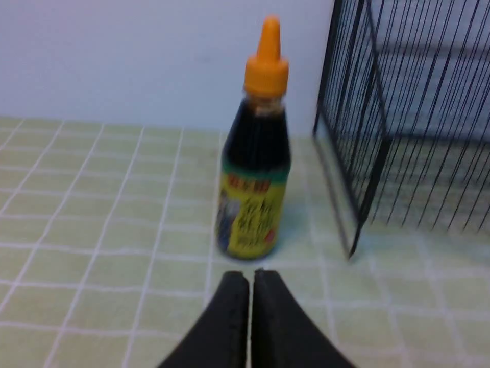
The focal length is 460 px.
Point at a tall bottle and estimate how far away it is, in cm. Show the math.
Location: (255, 164)
Opposite edges: (229, 135), (288, 140)
Size in pixels = √((288 - 229)² + (140 - 135)²) = 59 px
Actual size ≈ 4.5 cm
Depth = focal length × actual size / size in pixels = 460 × 4.5 / 59 = 35.1 cm
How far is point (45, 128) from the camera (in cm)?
54.9
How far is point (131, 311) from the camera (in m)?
0.335
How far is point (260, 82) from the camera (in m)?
0.317
